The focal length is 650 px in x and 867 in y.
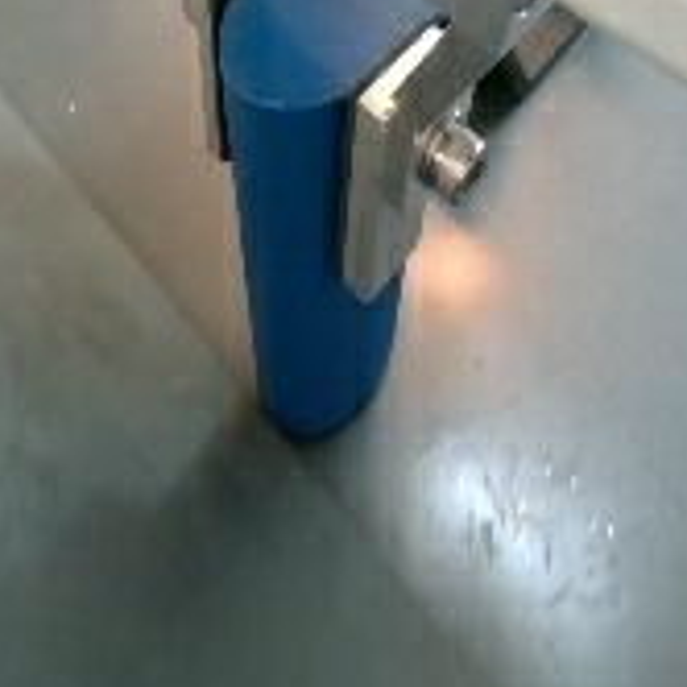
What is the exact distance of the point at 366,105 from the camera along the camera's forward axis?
10.9cm

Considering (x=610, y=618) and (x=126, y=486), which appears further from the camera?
(x=610, y=618)

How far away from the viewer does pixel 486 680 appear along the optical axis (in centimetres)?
17.7

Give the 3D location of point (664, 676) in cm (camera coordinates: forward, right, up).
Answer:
(17.9, 8.3, -6.5)

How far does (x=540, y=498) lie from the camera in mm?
197

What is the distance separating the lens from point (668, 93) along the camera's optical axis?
264 mm

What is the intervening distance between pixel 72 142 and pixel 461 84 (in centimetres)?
18.8

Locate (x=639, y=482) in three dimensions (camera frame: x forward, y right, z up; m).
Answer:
(0.200, 0.086, -0.030)

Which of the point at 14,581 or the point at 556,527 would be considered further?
the point at 556,527

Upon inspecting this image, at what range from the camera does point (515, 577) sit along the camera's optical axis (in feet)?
0.615

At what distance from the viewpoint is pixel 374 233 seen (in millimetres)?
128

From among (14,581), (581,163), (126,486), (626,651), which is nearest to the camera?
(14,581)

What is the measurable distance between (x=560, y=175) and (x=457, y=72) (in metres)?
0.146

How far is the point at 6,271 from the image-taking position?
0.165 metres

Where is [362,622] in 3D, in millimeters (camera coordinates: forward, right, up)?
(153, 4, -49)

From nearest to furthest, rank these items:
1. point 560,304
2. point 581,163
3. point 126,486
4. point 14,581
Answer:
point 14,581, point 126,486, point 560,304, point 581,163

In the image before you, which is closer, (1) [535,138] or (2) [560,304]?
(2) [560,304]

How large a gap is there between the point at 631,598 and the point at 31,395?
161 mm

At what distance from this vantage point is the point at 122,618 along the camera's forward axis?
0.376 ft

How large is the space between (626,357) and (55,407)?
17.3 cm

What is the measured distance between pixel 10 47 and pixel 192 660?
0.241m

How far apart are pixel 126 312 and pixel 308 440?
6.2 cm

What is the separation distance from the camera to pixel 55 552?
11.6cm
